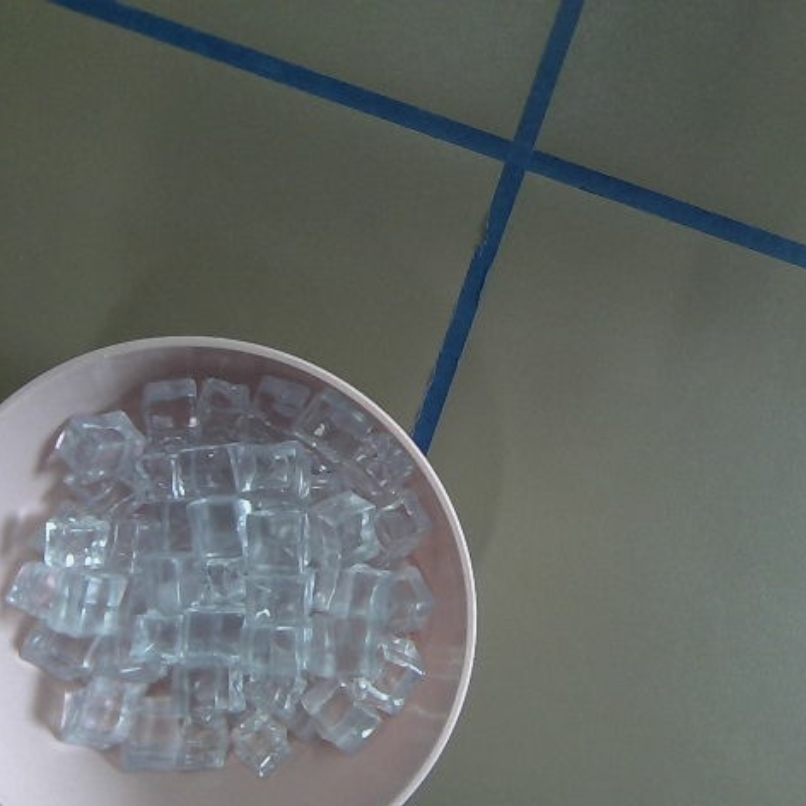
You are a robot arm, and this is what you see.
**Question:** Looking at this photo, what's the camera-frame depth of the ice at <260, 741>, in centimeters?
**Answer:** It's 33.9 centimeters away.

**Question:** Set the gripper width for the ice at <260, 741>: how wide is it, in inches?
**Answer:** About 1.0 inches.

